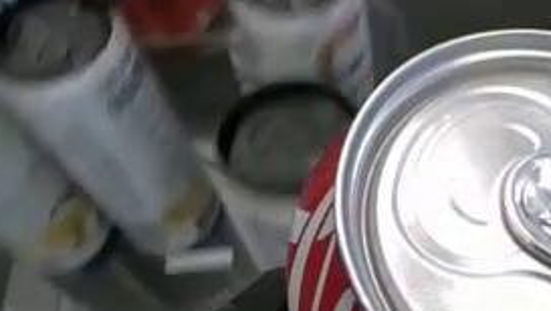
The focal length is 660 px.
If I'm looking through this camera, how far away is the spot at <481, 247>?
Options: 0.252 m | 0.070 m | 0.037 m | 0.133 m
0.070 m
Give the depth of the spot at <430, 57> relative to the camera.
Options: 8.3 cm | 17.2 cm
8.3 cm
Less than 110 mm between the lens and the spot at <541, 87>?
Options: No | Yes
Yes
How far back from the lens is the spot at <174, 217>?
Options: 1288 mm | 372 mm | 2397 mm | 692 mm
372 mm
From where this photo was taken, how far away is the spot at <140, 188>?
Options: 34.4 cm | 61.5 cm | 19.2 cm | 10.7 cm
34.4 cm
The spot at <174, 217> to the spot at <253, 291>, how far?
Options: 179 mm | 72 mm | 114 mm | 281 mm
281 mm
